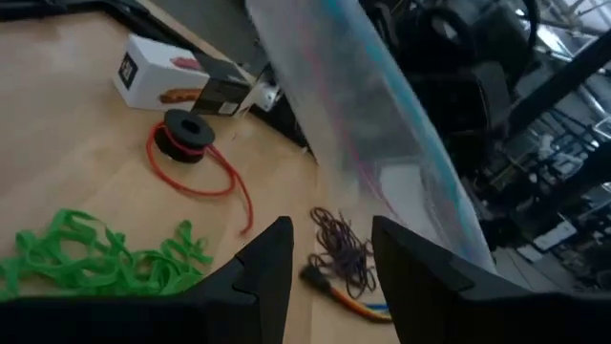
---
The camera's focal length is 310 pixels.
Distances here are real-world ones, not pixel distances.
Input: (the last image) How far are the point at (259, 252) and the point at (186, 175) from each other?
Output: about 33.4 cm
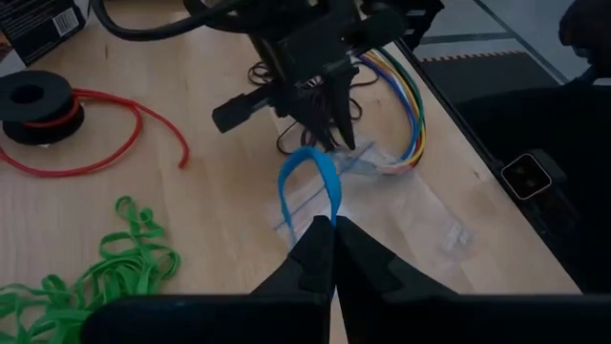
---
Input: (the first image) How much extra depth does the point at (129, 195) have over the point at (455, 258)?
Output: about 23.6 cm
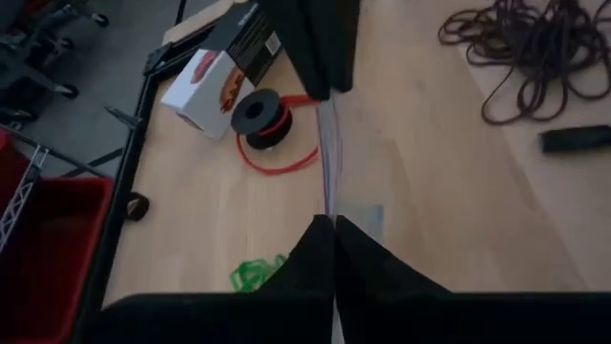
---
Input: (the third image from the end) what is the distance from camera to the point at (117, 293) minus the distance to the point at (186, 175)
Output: about -14.5 cm
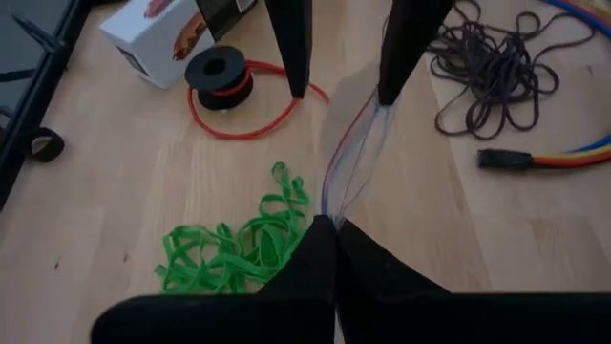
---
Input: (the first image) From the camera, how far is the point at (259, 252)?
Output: about 7.6 cm
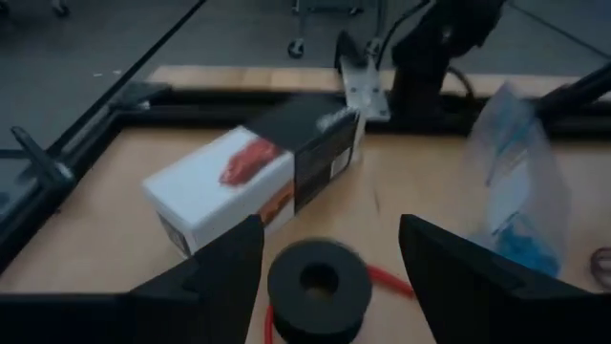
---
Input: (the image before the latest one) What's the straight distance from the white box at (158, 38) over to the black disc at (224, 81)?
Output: about 9.5 cm
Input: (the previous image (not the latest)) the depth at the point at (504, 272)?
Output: about 23.3 cm
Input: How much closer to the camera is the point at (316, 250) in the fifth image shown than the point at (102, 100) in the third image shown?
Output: 221.3 cm
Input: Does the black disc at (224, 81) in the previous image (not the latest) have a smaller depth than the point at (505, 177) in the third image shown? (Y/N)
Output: N
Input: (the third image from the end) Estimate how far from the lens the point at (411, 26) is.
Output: about 36.3 cm
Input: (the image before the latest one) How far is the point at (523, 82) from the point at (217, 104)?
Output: about 31.7 cm
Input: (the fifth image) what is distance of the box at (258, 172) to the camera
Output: about 22.0 cm
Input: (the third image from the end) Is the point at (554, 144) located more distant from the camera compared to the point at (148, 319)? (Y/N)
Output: Y
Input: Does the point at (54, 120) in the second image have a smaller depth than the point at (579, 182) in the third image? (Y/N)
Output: N
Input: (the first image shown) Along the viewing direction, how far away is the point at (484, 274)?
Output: about 6.5 cm
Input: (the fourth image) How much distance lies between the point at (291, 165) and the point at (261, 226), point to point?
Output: about 6.8 cm
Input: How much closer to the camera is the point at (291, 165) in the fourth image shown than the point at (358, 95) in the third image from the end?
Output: 4.7 cm
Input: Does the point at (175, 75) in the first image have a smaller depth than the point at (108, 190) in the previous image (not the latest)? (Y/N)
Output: N
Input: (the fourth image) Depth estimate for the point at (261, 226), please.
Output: about 27.1 cm
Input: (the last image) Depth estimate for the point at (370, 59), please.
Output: about 46.8 cm
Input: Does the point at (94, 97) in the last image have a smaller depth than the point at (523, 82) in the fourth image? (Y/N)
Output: N
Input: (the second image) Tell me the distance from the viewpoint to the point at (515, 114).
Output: about 48.5 cm
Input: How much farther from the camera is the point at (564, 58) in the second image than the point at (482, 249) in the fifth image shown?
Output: 195.8 cm
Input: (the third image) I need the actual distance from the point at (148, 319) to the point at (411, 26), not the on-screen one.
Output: about 40.6 cm
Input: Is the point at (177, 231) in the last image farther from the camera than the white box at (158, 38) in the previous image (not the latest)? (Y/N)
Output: N
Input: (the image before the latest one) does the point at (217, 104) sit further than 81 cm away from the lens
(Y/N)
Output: N
